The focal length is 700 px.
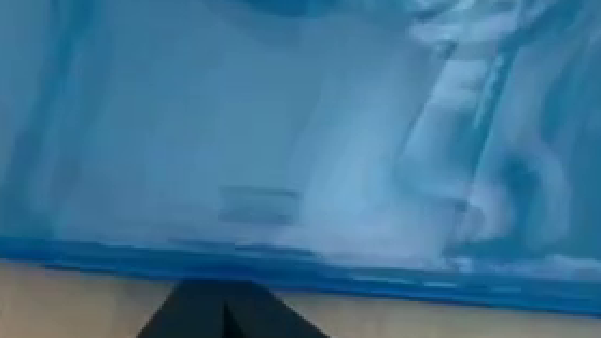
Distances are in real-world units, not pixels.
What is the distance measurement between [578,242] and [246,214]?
0.164ft

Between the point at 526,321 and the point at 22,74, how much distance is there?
0.284 feet

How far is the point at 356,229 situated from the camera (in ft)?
0.360

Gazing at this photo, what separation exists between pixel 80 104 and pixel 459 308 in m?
0.066

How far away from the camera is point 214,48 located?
114 millimetres

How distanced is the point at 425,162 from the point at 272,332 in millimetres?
43

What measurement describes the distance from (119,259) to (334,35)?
50 mm

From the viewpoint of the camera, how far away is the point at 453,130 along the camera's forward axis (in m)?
0.116

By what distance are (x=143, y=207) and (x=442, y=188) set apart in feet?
0.150

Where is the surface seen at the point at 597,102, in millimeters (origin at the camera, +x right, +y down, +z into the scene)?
(45, -10, 121)

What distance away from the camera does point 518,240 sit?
11.4 cm

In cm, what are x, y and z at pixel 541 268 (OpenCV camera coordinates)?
(3.5, 1.5, 11.4)

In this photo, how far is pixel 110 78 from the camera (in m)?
0.109

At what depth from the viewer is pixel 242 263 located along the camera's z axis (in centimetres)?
10.6

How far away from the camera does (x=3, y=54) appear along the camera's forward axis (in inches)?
4.23

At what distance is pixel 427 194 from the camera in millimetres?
113

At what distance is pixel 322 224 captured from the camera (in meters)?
0.109

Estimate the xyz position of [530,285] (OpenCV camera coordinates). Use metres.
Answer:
(0.033, 0.018, 0.113)
